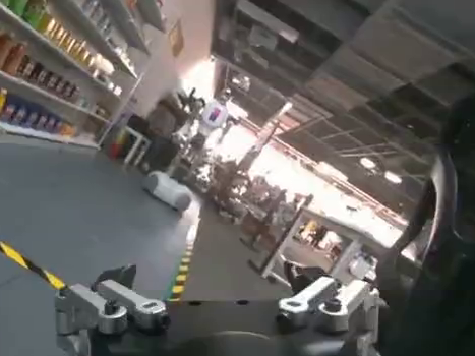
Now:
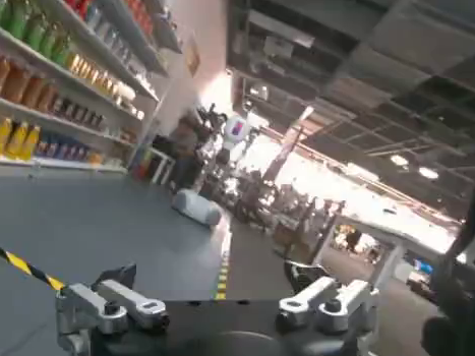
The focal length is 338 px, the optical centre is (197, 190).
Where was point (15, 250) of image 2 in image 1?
out of view
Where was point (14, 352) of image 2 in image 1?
out of view
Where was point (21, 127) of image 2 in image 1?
out of view
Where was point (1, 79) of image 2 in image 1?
out of view
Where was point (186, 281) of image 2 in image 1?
[147, 260]
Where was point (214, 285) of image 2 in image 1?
[175, 267]
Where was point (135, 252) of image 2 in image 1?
[98, 228]
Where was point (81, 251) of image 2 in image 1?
[40, 222]
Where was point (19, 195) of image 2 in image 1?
out of view
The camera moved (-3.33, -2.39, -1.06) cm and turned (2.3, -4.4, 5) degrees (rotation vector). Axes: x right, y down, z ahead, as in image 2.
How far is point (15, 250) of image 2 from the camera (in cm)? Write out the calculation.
In image 1: out of view, so can't triangulate
Depth ~ 132.1 cm
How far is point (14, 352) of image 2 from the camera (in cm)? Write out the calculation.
In image 1: out of view, so can't triangulate
Depth ~ 83.6 cm
